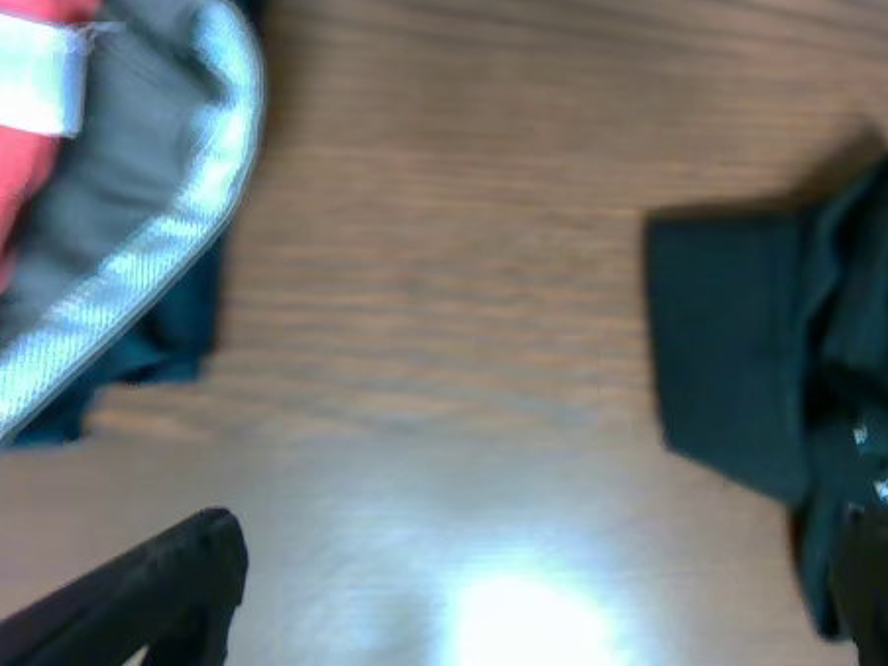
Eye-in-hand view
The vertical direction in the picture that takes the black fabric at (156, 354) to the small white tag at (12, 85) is up.
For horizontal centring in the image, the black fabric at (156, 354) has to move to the right.
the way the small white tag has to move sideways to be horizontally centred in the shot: right.
